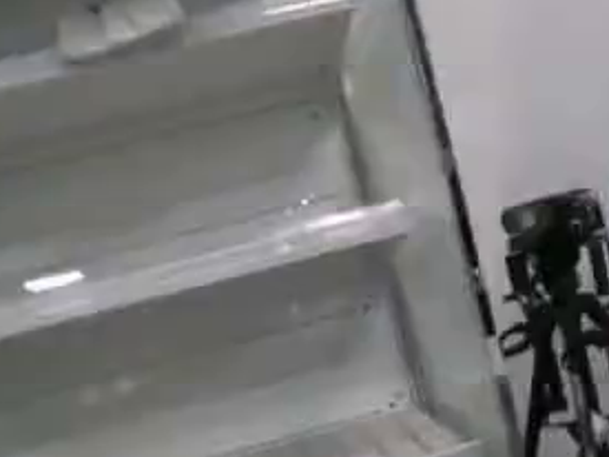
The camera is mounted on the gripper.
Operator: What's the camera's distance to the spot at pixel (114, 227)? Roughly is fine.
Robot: roughly 140 cm
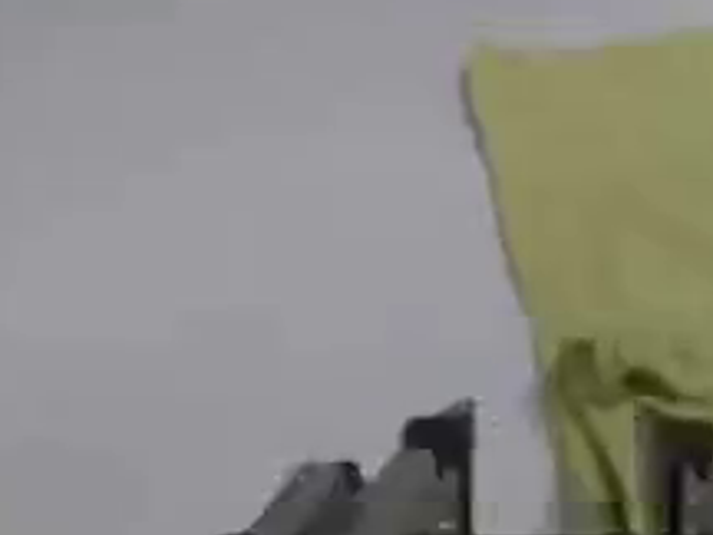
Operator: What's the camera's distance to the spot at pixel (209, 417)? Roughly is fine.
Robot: roughly 31 cm
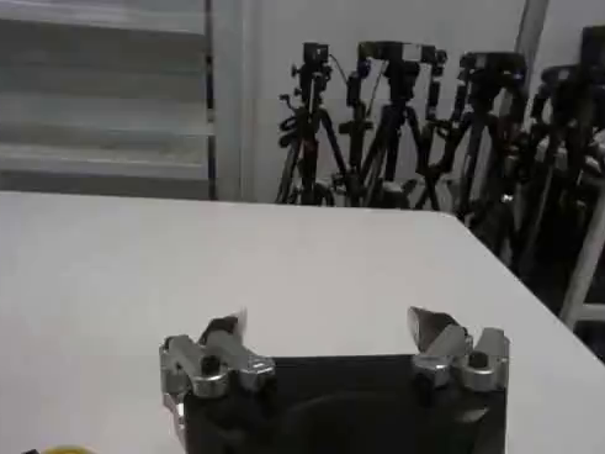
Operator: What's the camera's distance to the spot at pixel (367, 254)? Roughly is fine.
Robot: roughly 53 cm
